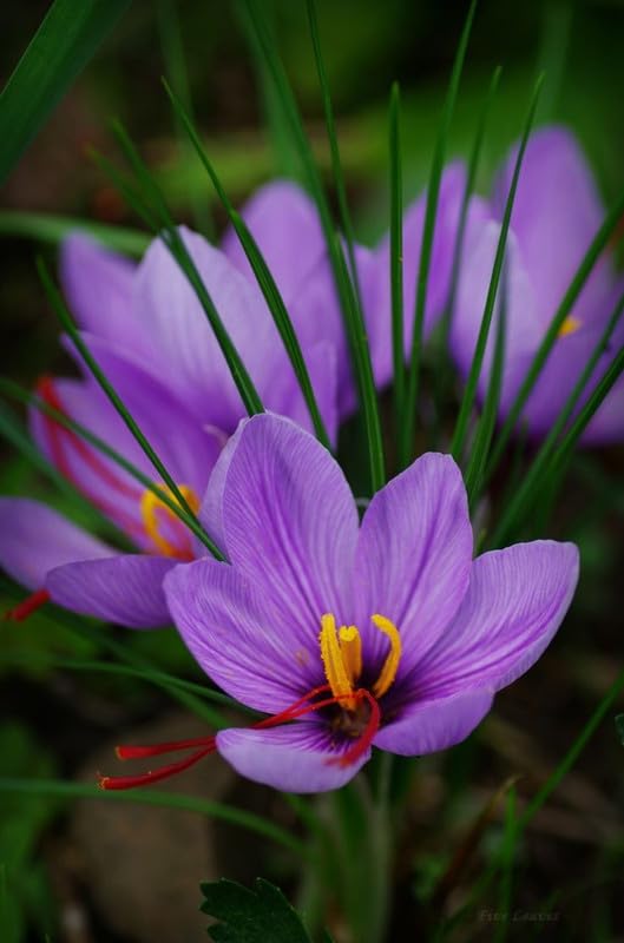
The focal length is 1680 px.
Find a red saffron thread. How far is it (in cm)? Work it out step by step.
Position in the image: (260, 725)
Edges: (99, 779), (380, 711)
Apparent size = √((380 - 99)² + (779 - 711)²) = 289 px
True size ≈ 4.3 cm
Depth = focal length · true size / apparent size = 1680 · 4.3 / 289 = 25.0 cm
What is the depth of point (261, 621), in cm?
26.5
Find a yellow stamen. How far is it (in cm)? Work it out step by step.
Position in the image: (334, 660)
Edges: (323, 615), (347, 709)
Apparent size = √((347 - 323)² + (709 - 615)²) = 97 px
True size ≈ 1.5 cm
Depth = focal length · true size / apparent size = 1680 · 1.5 / 97 = 26.0 cm
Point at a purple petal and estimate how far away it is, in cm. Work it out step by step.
Position in the image: (413, 556)
Edges: (399, 677), (434, 453)
Apparent size = √((434 - 399)² + (677 - 453)²) = 227 px
True size ≈ 3.6 cm
Depth = focal length · true size / apparent size = 1680 · 3.6 / 227 = 26.6 cm
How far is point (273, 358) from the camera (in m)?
0.29
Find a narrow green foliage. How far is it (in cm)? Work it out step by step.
Position in the image: (490, 294)
Edges: (458, 460), (539, 81)
Apparent size = √((539 - 458)² + (460 - 81)²) = 388 px
True size ≈ 6.2 cm
Depth = focal length · true size / apparent size = 1680 · 6.2 / 388 = 26.8 cm
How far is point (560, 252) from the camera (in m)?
0.34
